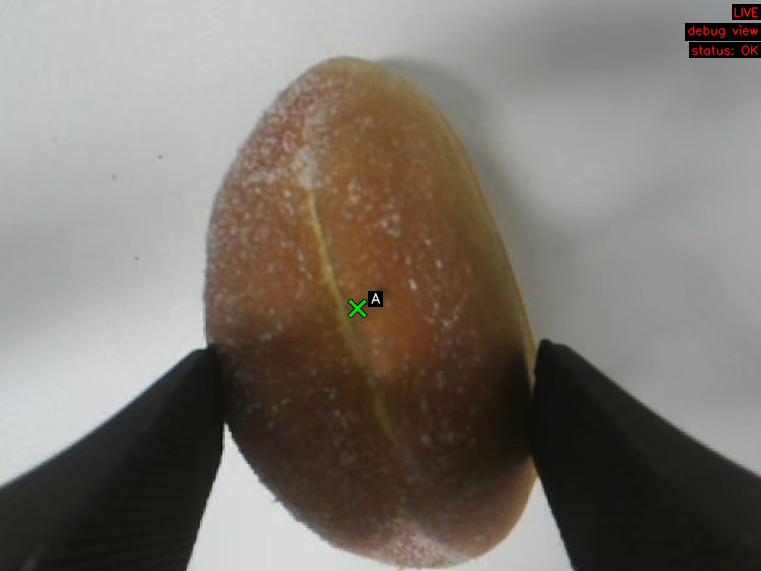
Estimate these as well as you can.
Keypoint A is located 2.5 cm from the end effector's fingertips.
